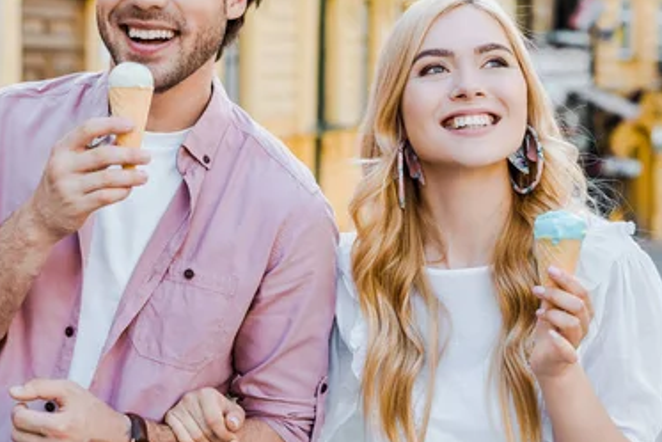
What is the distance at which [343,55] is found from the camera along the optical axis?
20.0 metres

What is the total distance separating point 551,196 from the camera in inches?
108

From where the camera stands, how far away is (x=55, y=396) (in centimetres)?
216

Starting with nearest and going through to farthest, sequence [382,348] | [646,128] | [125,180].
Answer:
[125,180] < [382,348] < [646,128]

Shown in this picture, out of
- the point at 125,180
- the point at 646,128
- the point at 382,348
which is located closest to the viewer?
the point at 125,180

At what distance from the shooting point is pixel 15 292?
223 cm

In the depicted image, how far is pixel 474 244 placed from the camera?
8.99 feet

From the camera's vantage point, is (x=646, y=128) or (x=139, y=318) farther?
(x=646, y=128)

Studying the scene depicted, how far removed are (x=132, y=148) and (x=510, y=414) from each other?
929 mm

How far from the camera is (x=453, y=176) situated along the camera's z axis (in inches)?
108

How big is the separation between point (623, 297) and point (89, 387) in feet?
3.27

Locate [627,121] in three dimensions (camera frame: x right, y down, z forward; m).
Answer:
(8.35, -2.81, 38.16)

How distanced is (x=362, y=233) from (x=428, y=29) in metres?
0.43

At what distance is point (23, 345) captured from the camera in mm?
2366

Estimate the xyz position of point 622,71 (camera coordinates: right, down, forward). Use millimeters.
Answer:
(8255, -4238, 38384)

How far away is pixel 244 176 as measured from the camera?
249cm

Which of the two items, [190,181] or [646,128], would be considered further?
[646,128]

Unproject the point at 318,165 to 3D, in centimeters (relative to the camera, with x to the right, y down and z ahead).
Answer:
(-18, -78, 1899)

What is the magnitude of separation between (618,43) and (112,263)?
3704cm

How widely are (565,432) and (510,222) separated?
499 mm

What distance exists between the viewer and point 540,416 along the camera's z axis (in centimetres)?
257

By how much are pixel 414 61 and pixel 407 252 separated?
0.39 meters
